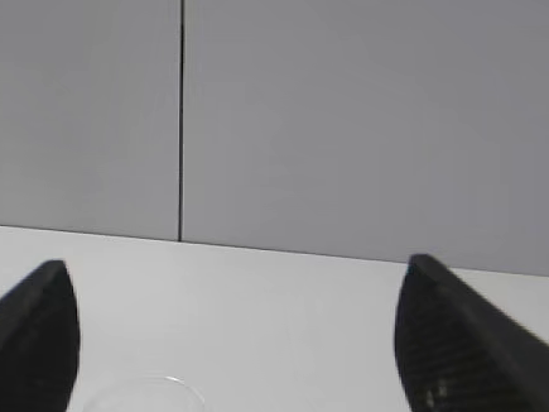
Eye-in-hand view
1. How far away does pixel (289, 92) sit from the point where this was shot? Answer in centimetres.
51.8 centimetres
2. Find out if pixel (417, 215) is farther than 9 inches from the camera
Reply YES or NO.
YES
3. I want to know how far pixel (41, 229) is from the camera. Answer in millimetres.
608 millimetres
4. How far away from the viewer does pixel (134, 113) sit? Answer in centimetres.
53.6 centimetres
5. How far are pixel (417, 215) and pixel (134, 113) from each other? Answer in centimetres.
27.3 centimetres
